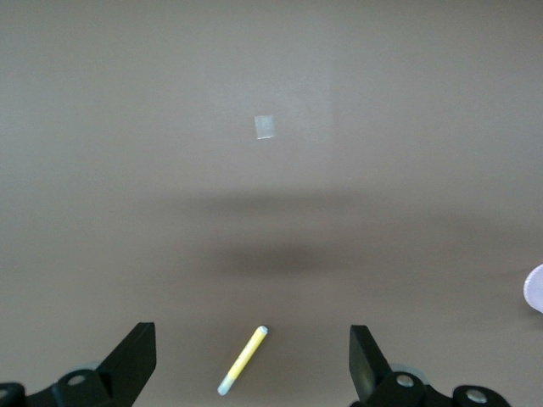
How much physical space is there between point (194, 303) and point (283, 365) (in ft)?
0.565

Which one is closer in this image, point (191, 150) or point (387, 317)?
point (191, 150)

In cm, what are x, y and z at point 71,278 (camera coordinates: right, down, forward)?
(-30.7, 10.8, 49.5)

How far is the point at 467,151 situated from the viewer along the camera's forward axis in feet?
1.473

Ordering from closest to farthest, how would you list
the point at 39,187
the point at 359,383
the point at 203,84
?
the point at 359,383
the point at 203,84
the point at 39,187

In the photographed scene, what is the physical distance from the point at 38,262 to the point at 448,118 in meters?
0.626

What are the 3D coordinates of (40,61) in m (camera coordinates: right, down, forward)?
(-0.312, -0.195, 0.436)

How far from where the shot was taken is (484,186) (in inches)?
18.03

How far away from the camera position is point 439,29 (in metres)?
0.421

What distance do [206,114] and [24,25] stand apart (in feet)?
0.856

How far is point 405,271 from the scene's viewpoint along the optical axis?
0.483 metres

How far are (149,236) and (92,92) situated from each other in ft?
0.694

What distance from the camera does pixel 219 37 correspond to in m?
0.427

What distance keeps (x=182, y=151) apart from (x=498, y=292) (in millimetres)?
506

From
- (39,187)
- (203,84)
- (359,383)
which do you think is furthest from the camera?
(39,187)

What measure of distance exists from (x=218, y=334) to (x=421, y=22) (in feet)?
1.714

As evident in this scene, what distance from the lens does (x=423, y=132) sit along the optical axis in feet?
1.462

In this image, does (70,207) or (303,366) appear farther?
(303,366)

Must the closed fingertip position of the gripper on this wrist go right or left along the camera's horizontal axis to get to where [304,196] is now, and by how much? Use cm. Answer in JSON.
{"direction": "right", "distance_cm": 5.3}

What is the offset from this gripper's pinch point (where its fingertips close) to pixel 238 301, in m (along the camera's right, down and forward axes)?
(-0.043, 0.080, 0.332)

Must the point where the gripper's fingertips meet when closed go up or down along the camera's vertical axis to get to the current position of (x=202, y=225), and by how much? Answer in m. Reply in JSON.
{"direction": "up", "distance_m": 0.035}

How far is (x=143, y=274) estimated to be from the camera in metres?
0.491

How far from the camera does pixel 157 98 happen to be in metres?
0.443

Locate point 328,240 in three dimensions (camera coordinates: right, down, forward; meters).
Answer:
(0.079, 0.048, 0.476)

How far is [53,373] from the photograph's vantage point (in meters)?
0.526

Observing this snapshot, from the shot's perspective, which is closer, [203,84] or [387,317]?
[203,84]

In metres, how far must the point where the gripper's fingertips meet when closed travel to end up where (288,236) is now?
0.314
